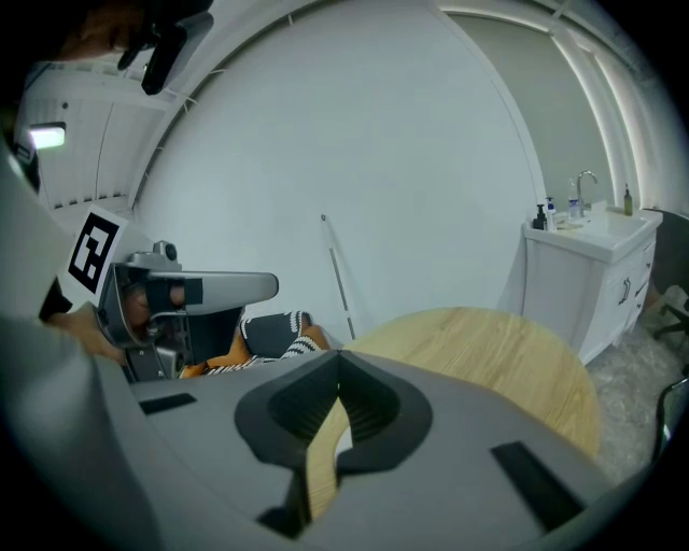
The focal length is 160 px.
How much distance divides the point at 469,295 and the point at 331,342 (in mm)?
880

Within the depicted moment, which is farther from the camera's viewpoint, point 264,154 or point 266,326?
point 266,326

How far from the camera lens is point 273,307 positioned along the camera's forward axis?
3.460ft

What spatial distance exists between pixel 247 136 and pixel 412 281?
1.280m

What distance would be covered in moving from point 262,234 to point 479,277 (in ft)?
4.032

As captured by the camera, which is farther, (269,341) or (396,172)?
(269,341)

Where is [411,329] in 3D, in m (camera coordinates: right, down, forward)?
(0.196, 0.163, 0.430)

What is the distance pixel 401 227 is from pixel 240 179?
98.1 cm

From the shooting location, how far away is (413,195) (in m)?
0.652

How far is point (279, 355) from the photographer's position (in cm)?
98.4

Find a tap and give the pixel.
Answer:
(580,187)

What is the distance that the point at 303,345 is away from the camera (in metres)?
0.800

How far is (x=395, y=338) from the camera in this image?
0.425m

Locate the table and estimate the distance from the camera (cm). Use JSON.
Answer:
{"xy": [484, 344], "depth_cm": 27.0}

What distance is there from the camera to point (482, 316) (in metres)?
0.346

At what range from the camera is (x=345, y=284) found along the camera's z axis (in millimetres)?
875

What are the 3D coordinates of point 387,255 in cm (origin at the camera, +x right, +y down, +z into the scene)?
(21.4, -8.6, 77.3)

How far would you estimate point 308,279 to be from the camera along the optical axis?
3.016 ft
